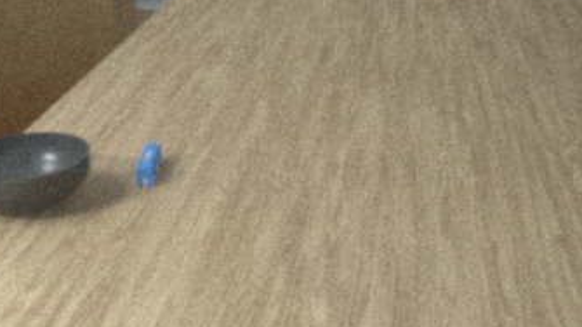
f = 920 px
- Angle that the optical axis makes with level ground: 22 degrees
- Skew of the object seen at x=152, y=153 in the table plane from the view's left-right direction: 90 degrees
